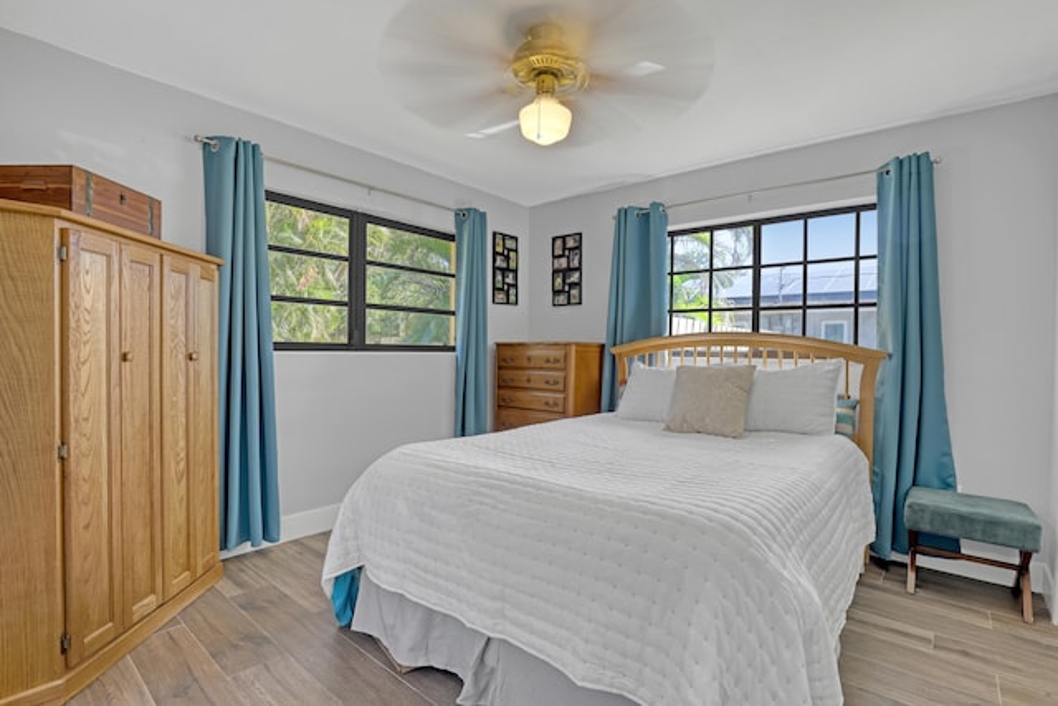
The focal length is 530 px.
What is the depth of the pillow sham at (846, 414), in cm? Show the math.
Edges: (848, 396), (844, 436)
Physical size ≈ 21.1 cm
Size in pixels = sqrt((848 - 844)^2 + (436 - 396)^2) = 40 px
Distance = focal length * physical size / size in pixels = 530 * 21.1 / 40 = 279.6 cm
